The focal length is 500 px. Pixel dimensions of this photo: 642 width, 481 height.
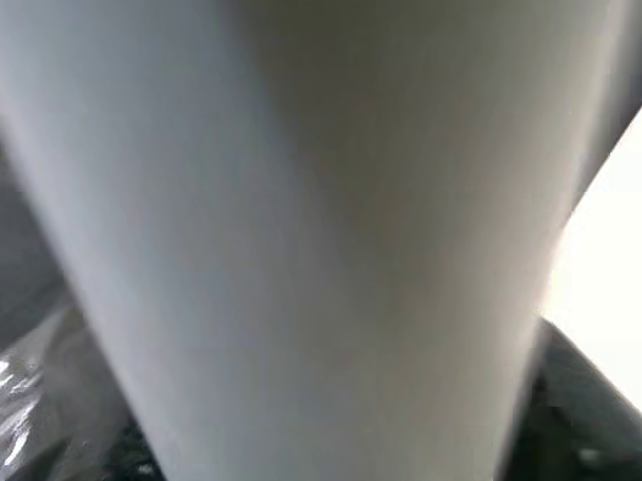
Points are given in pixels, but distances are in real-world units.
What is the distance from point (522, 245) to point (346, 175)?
2.4 cm

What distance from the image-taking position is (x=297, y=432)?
0.064 meters

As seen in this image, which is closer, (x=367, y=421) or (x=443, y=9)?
(x=443, y=9)

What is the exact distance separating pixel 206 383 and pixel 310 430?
0.048 feet

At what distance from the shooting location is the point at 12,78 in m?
0.061

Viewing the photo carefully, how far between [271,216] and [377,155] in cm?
1.3

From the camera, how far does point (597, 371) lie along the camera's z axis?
0.069 metres

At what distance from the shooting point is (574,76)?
0.051 meters

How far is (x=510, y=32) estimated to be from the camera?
0.044 m

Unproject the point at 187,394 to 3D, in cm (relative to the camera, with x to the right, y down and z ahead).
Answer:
(-1.8, 2.0, 6.4)

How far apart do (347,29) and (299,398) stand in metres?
0.043

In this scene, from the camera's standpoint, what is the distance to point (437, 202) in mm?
52

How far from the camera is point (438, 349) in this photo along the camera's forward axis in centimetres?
5.9

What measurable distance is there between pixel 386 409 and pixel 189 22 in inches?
1.92

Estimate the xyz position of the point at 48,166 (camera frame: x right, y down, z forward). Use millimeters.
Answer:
(-34, -9, 60)

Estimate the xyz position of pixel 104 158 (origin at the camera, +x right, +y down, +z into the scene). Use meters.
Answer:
(-0.022, -0.008, 0.048)

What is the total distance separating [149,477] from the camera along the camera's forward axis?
0.196 ft

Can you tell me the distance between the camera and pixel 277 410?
63 millimetres
